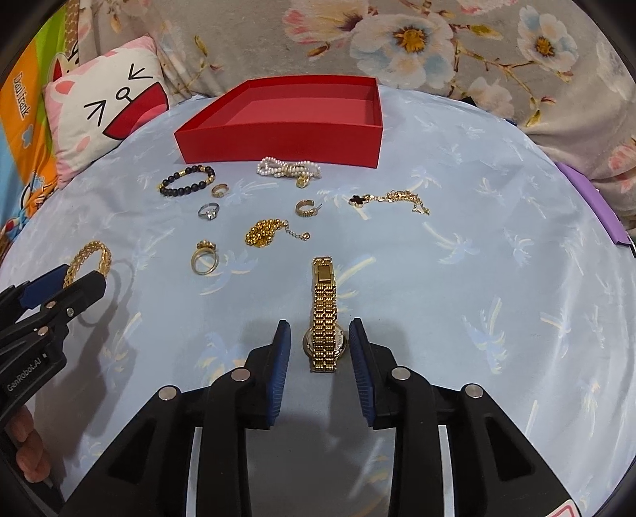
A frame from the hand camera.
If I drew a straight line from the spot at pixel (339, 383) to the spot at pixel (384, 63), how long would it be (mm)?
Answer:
571mm
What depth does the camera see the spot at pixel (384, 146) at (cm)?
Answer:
27.0cm
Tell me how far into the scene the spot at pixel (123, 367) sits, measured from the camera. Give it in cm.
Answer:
11.1cm
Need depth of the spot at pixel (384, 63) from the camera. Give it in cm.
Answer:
37.5cm
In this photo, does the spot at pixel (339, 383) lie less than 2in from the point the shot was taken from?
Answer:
No
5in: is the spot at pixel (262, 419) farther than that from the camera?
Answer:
No
